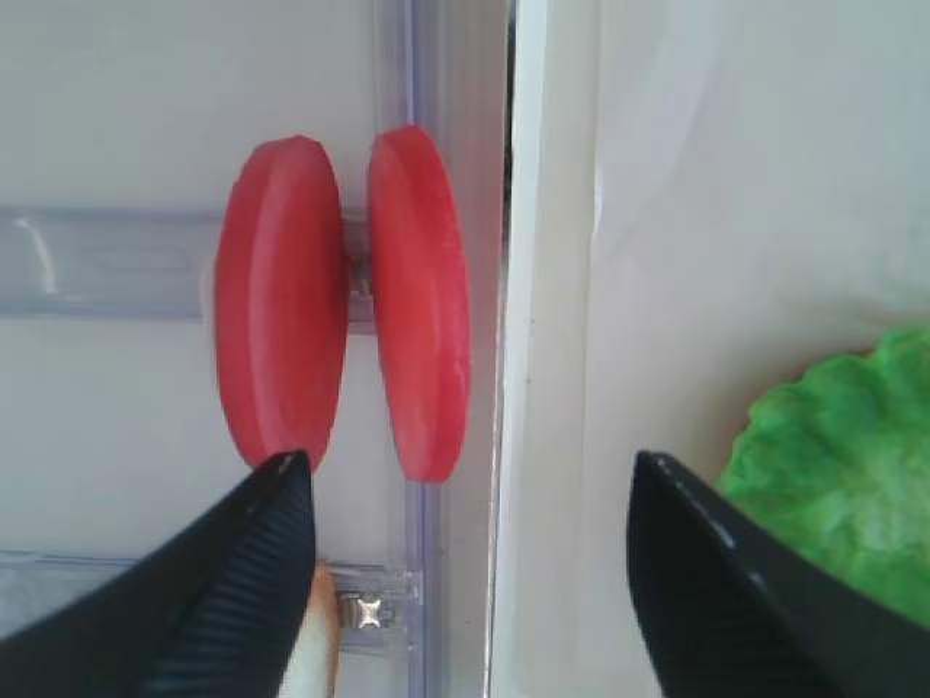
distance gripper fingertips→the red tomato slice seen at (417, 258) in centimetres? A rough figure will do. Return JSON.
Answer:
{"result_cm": 4}
